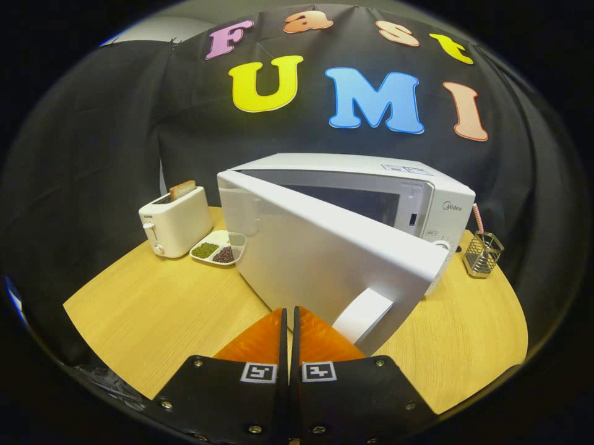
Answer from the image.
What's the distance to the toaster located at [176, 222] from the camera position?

about 47.1 cm

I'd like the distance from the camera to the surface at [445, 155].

about 53.8 cm

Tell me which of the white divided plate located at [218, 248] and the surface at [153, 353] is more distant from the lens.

the white divided plate located at [218, 248]

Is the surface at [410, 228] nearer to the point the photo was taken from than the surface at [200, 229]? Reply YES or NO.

YES

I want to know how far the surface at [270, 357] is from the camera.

about 7.7 cm

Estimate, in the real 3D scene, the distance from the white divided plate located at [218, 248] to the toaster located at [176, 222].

about 14.3 cm

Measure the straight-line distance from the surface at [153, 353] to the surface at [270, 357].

about 31.4 cm

